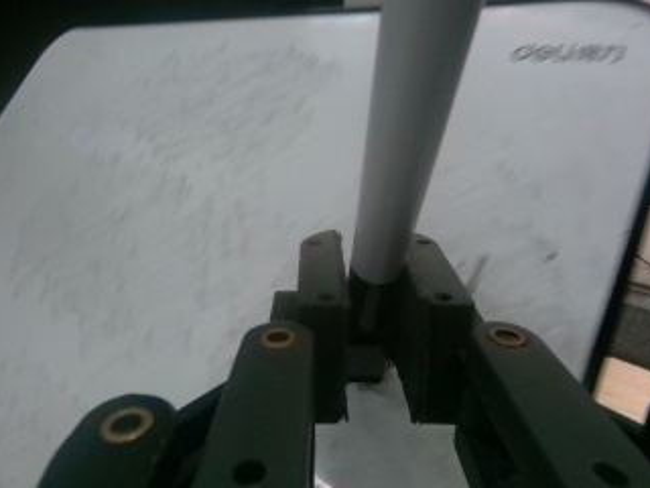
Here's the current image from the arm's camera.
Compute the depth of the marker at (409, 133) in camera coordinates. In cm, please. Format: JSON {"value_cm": 6.0}
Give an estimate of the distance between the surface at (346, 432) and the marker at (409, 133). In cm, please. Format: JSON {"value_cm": 8.0}
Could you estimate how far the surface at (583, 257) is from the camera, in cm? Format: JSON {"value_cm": 10.4}
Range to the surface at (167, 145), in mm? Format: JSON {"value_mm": 205}
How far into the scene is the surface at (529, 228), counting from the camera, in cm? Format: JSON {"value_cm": 11.3}
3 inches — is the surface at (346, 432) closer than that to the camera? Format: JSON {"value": false}
